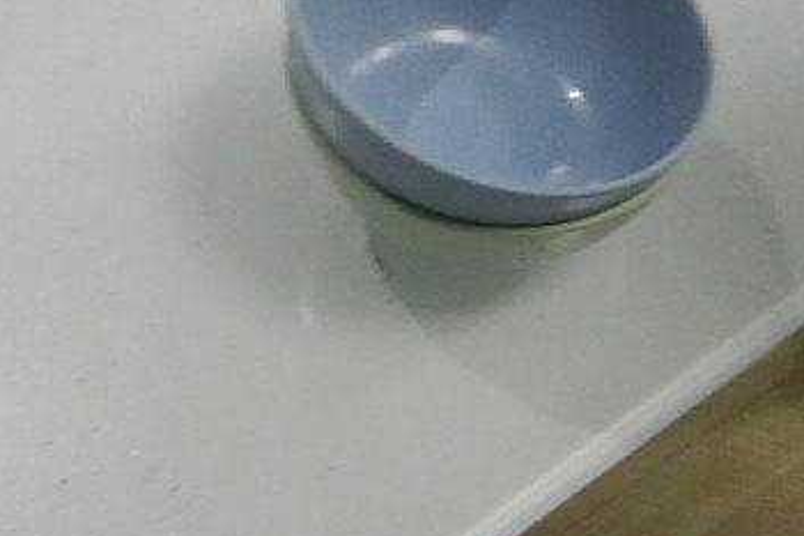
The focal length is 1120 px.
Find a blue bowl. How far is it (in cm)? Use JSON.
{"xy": [504, 60], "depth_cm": 39.5}
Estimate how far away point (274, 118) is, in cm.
41.5
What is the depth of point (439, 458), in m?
0.358
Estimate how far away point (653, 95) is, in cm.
36.6
